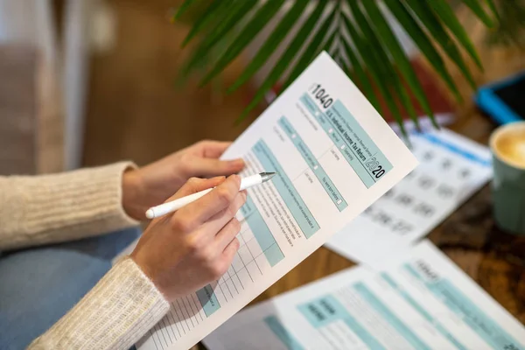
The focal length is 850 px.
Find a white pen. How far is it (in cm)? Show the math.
Pixel: (199, 194)
Edge pixels: (146, 213), (275, 173)
Size in pixels = sqrt((275 - 146)^2 + (213 - 173)^2) = 135 px
True size ≈ 13.5 cm
Depth = focal length * true size / size in pixels = 850 * 13.5 / 135 = 85.0 cm
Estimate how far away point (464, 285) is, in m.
1.031
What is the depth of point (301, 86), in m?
0.930
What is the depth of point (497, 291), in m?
1.031
